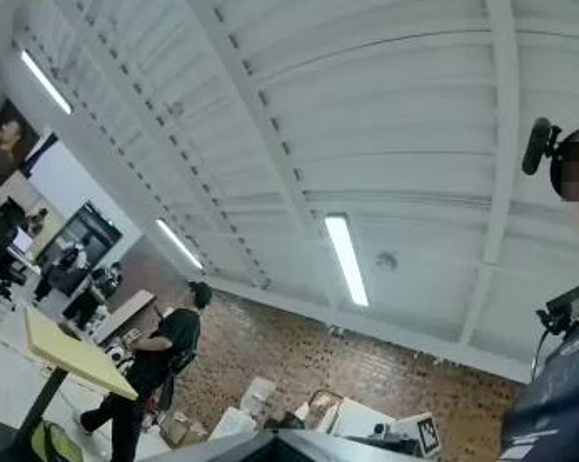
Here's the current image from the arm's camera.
Operator: hey which is further back, the surface at 397,109 or the surface at 361,144
[A] the surface at 361,144 [B] the surface at 397,109
Robot: A
Operator: Pick the nearer of the surface at 379,374 and the surface at 214,150.
[A] the surface at 379,374 [B] the surface at 214,150
Robot: A
Operator: How far away does the surface at 202,399 sit from the point where this was shot?
[A] 580 centimetres [B] 140 centimetres [C] 285 centimetres [D] 69 centimetres
Robot: C
Operator: between the surface at 201,374 and the surface at 458,374 which is further from camera
[A] the surface at 458,374 [B] the surface at 201,374
Robot: B
Operator: Any idea how far the surface at 458,374 is from the surface at 361,144?
[A] 91 centimetres [B] 148 centimetres [C] 240 centimetres [D] 388 centimetres
Robot: C
